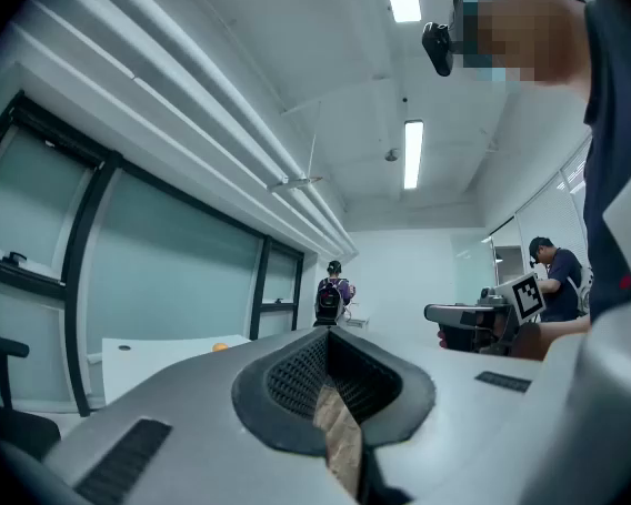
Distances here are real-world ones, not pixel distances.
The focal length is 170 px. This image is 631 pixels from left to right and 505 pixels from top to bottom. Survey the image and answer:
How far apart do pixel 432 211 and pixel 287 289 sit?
3.44 meters

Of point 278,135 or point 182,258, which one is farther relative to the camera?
point 278,135

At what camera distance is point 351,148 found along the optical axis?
8.016 feet

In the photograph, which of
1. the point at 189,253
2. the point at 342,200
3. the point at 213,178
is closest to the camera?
the point at 213,178

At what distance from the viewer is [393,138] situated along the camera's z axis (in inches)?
82.79

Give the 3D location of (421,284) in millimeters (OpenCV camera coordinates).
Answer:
(2104, 666, 2952)

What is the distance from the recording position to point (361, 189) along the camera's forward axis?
3530 millimetres

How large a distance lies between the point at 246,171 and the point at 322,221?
3.897 feet

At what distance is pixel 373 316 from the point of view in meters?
3.21

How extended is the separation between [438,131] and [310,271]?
3.10m

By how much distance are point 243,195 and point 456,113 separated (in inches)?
116.74

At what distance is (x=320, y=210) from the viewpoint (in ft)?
5.97

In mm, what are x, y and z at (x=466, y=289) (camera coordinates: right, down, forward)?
(2916, 758, 2529)

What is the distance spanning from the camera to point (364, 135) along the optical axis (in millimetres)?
2174

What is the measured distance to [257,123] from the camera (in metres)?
0.81

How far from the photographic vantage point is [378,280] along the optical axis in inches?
132.17

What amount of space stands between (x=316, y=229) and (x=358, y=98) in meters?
1.91

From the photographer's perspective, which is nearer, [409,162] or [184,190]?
[184,190]

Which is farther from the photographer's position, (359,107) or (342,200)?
(342,200)

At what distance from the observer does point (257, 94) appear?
1.29 m

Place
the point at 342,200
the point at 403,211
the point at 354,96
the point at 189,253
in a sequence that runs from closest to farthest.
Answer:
the point at 189,253 → the point at 354,96 → the point at 403,211 → the point at 342,200

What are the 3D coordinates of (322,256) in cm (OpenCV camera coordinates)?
(13.1, 8.3, 306.2)

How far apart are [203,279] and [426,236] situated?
150.89 inches
